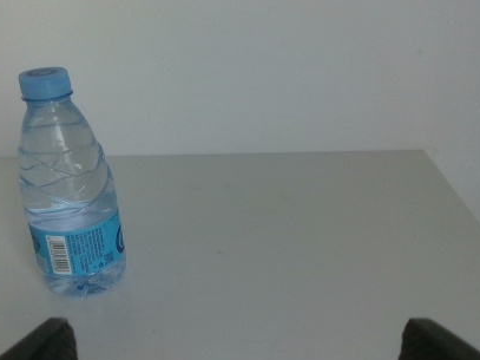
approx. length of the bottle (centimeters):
16.7
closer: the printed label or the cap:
cap
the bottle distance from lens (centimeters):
36.5
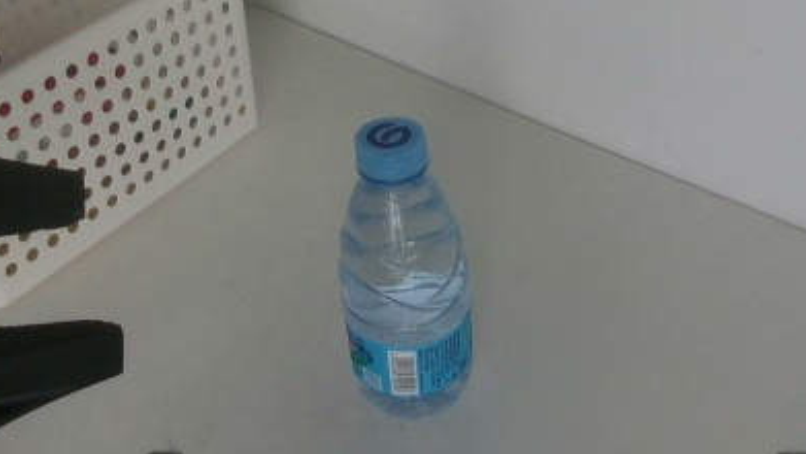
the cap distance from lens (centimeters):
40.4
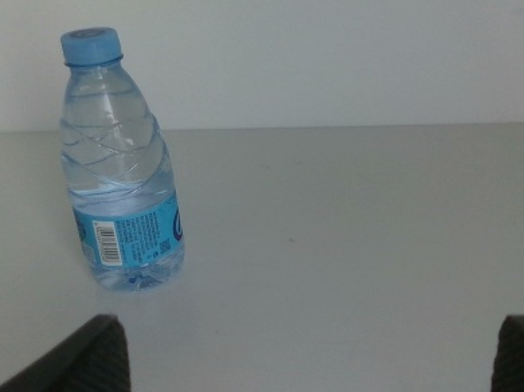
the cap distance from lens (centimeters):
33.4
